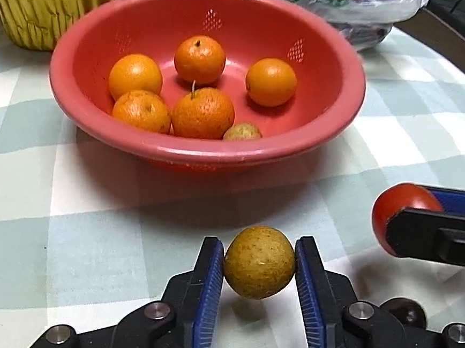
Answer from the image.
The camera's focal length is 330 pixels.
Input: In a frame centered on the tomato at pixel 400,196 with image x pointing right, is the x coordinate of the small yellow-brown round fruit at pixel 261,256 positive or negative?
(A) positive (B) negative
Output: B
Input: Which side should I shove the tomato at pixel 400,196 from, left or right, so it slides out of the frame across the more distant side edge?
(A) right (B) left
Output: A
